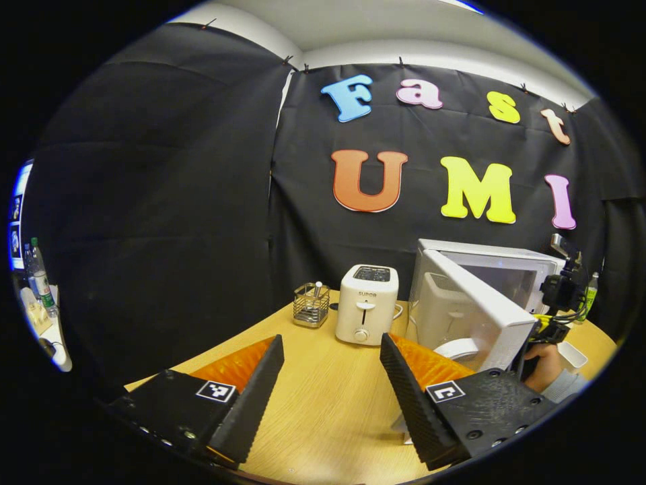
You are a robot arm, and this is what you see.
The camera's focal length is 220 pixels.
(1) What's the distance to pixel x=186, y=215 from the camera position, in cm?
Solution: 61.9 centimeters
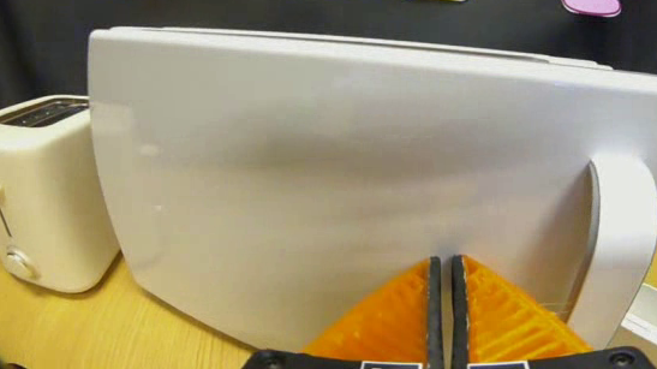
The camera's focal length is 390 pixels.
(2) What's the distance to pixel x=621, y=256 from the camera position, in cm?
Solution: 10.8 centimeters
